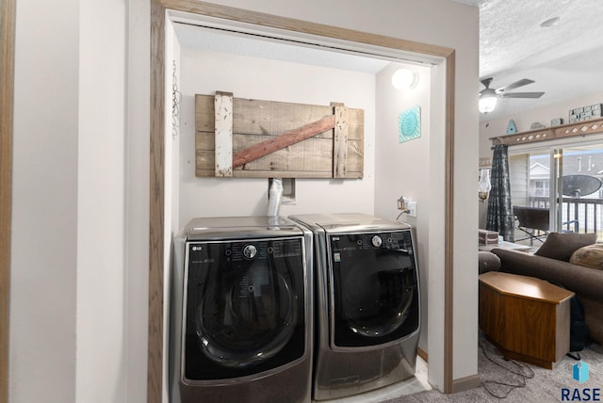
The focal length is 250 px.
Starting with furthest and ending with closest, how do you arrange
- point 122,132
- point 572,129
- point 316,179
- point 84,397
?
point 572,129, point 316,179, point 122,132, point 84,397

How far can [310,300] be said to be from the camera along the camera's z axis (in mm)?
1406

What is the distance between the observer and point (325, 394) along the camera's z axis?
1.50m

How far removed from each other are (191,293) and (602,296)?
2708 mm

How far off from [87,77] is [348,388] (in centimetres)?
190

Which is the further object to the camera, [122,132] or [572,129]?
[572,129]

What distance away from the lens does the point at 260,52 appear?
2.04 meters

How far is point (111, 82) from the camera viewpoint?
36.0 inches

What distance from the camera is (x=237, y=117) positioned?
2.07 m

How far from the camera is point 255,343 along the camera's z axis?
1.33m

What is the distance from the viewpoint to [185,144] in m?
2.02

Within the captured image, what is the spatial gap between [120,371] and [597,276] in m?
2.97

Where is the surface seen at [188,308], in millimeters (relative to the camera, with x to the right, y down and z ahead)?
(-545, 518, 1229)

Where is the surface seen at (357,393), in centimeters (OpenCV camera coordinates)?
(34, 117, 155)

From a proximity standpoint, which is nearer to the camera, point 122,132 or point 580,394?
point 122,132

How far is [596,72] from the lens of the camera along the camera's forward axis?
2766 millimetres

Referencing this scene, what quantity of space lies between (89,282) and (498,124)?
598 centimetres

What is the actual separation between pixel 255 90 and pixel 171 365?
1.98 m

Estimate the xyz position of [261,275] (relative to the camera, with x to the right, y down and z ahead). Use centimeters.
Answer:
(-21, 39, 134)

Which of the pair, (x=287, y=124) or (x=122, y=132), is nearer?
(x=122, y=132)

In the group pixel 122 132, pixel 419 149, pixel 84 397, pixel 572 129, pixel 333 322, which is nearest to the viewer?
pixel 84 397

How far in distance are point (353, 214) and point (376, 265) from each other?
0.75 meters

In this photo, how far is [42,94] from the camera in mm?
670
